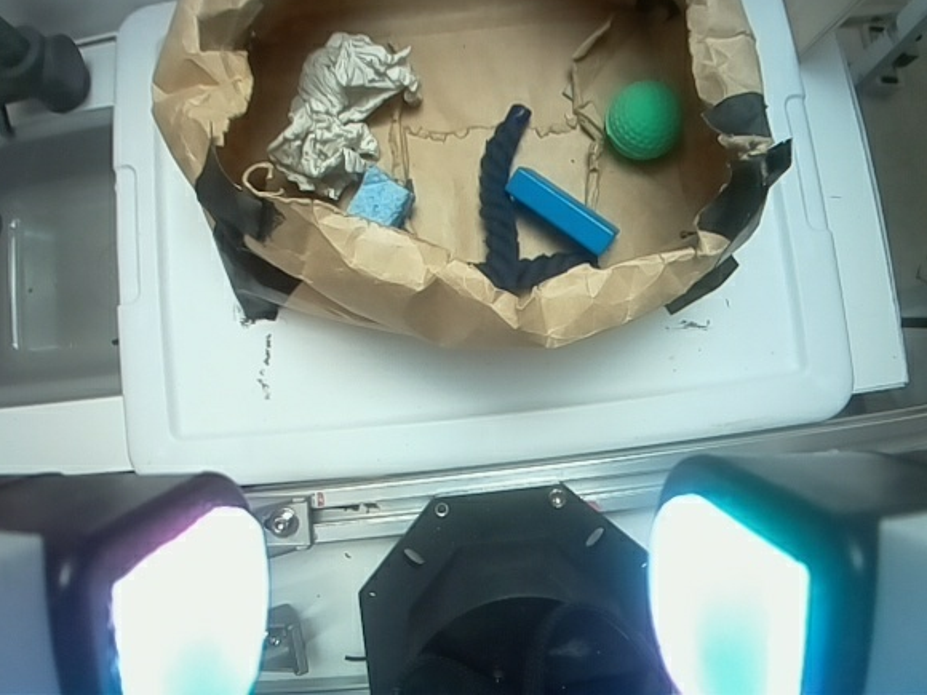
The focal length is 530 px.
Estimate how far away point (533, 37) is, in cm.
31.2
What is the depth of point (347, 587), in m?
0.285
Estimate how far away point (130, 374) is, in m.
0.299
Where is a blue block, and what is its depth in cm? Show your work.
Pixel: (528, 187)
Edges: (512, 176), (609, 244)
Apparent size = sqrt((609 - 512)^2 + (244 - 176)^2) = 118 px
True size ≈ 6.3 cm
Depth = focal length * true size / apparent size = 530 * 6.3 / 118 = 28.3 cm
